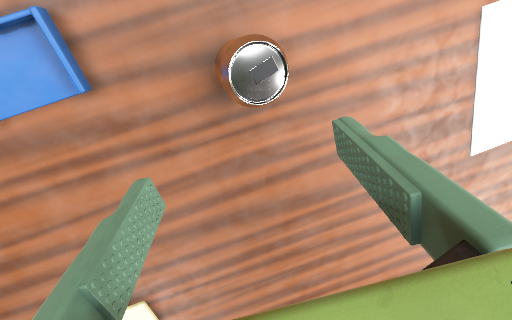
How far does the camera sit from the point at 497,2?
0.372 meters

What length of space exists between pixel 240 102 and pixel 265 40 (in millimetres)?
58

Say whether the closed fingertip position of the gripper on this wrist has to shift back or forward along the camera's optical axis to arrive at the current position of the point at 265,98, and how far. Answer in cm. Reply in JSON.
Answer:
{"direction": "forward", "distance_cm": 9.5}

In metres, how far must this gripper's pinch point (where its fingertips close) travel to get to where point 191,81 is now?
0.228

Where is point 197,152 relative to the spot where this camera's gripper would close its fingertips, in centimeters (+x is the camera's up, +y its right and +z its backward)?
(1.4, -7.8, -22.6)

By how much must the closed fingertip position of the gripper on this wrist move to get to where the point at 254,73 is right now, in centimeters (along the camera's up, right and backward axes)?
(8.0, 0.5, -8.3)

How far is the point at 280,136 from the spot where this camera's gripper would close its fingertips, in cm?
25.0

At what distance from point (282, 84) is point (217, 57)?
0.095 metres

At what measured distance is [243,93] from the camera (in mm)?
235

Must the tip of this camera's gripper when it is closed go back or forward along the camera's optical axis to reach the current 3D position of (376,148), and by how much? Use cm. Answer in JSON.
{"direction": "back", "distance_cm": 4.6}

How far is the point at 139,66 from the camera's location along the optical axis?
0.315 meters

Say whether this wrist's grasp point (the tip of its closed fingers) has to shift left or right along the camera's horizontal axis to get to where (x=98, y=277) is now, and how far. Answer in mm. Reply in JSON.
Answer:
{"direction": "left", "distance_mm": 48}

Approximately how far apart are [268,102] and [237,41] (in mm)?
59

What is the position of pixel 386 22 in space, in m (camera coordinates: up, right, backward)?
(0.189, 0.179, -0.354)

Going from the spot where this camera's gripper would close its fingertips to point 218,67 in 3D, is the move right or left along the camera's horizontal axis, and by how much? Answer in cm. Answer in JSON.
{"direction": "left", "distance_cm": 3.0}

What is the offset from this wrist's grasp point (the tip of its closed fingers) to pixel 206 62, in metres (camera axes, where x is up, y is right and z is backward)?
(0.127, -0.056, -0.183)

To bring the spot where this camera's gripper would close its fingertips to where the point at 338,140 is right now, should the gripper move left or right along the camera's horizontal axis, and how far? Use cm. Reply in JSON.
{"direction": "right", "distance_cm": 5.0}

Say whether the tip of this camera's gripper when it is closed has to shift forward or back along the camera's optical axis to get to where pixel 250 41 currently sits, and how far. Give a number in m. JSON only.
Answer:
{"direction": "forward", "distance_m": 0.075}

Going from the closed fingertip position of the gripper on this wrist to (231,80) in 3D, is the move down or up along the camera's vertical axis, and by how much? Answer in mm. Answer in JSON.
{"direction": "up", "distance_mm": 74}

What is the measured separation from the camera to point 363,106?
39.7 cm
